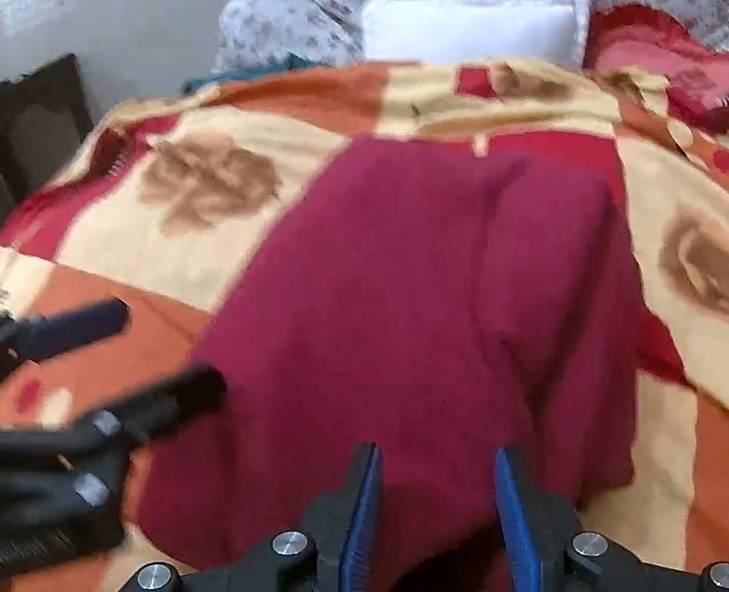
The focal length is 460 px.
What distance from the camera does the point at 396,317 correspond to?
0.531 ft

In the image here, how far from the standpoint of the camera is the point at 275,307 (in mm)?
179

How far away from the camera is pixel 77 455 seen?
0.332 feet

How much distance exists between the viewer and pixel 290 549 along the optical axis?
73 mm

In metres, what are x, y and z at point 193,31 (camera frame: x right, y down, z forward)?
(-0.576, -0.844, 1.224)

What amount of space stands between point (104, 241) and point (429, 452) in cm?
36.2

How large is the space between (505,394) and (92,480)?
120mm

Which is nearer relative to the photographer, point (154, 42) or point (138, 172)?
point (138, 172)

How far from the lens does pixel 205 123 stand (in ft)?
1.604

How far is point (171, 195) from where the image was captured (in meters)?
0.401

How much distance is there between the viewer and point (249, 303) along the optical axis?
0.188 meters

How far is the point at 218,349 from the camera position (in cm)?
17.6

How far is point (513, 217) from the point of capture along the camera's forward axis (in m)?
0.181

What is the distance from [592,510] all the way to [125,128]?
675 millimetres

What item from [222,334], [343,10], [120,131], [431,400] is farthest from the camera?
[343,10]

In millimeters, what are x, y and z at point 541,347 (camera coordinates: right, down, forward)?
(58, 16, 141)

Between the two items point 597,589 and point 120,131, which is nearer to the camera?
point 597,589

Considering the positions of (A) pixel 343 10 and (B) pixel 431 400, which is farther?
(A) pixel 343 10

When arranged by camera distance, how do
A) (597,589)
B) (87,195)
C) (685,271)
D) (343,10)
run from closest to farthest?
(597,589) → (685,271) → (87,195) → (343,10)

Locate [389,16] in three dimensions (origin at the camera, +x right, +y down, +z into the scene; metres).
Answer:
(0.026, -0.516, 0.736)

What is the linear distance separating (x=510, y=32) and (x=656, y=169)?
452 mm

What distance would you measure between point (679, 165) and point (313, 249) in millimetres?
336

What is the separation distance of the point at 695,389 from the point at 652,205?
0.188 metres
